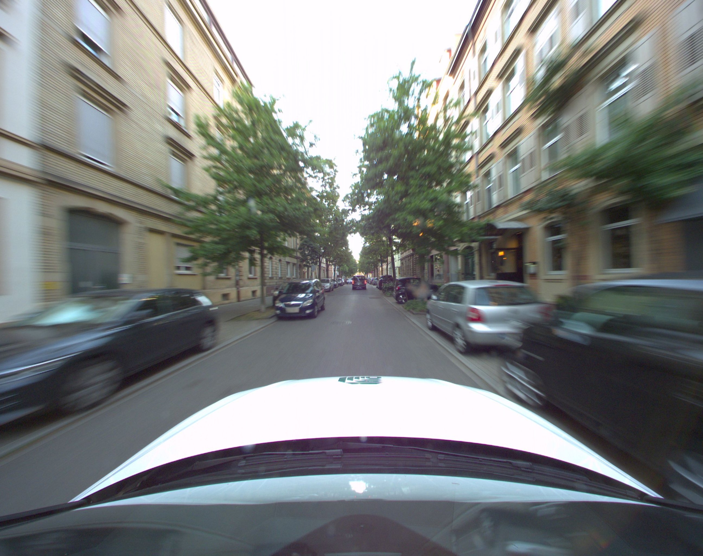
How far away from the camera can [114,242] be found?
31.5 ft

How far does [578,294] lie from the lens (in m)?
2.51

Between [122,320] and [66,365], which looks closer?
[66,365]

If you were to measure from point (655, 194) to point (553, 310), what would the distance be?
4.68 meters

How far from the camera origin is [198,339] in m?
5.52

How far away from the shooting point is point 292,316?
33.1 ft

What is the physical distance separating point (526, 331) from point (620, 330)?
1021 mm

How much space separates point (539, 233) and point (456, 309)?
6669mm

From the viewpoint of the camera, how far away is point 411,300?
12891mm

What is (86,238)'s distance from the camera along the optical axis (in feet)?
27.1

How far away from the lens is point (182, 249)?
1288cm

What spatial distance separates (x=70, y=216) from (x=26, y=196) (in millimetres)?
1345

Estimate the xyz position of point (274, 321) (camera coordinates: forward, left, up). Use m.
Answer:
(10.27, 3.20, -1.71)

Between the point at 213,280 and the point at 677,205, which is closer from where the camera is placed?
the point at 677,205

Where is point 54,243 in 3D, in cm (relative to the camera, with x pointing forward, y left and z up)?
(719, 824, 90)

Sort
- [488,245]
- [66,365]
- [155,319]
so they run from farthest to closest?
[488,245], [155,319], [66,365]

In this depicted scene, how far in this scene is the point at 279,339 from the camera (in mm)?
6996

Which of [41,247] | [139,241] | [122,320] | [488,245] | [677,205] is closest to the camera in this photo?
[122,320]

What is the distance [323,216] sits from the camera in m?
11.5

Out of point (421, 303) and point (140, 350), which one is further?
point (421, 303)

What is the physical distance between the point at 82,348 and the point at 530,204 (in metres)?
11.1

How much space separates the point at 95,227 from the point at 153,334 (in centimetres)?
729

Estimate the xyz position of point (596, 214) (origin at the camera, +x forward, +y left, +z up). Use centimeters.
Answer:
(745, -681, 172)
